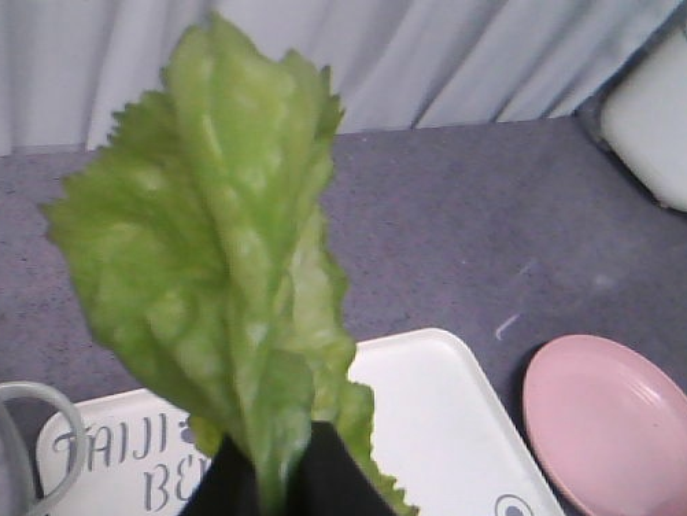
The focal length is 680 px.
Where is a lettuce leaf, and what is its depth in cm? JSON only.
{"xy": [189, 229], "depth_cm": 10.7}
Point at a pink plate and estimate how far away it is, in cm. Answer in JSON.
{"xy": [620, 438], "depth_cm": 62.8}
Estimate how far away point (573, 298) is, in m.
0.730
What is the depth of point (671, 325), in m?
0.755
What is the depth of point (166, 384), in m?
0.114
